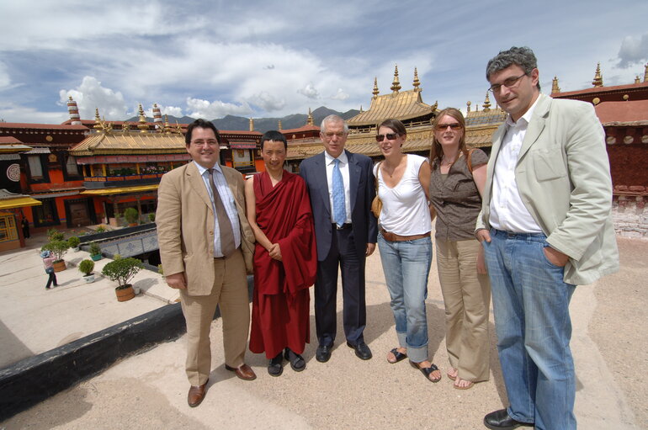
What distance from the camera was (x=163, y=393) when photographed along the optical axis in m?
2.87

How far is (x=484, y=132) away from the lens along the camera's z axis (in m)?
13.6

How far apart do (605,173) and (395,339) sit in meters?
2.65

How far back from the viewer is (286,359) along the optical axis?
3.35 metres

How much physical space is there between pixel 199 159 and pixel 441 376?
9.52 ft

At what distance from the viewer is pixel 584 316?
392cm

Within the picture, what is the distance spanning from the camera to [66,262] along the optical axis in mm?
10984

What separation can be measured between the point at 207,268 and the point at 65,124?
80.3ft

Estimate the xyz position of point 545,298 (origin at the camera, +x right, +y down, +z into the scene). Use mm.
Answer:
(1330, 500, 1909)

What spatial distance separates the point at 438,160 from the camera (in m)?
2.78

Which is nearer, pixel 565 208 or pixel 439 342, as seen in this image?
pixel 565 208

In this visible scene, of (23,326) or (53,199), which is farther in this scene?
(53,199)

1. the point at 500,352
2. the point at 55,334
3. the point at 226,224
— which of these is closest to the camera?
the point at 500,352

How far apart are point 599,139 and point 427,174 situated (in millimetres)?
1283

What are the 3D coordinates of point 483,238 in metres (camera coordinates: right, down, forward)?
(1.15, 0.17, 2.29)

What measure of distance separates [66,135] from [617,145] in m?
24.9

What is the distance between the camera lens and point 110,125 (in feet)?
63.4

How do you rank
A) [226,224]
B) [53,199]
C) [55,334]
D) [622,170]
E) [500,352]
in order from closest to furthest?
[500,352] → [226,224] → [55,334] → [622,170] → [53,199]

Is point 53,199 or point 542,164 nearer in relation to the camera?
point 542,164

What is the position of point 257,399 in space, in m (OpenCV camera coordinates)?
(-0.58, 1.59, 2.75)

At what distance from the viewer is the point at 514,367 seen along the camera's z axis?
7.42ft

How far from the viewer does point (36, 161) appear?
17641 millimetres

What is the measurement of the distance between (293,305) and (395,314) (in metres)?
1.02
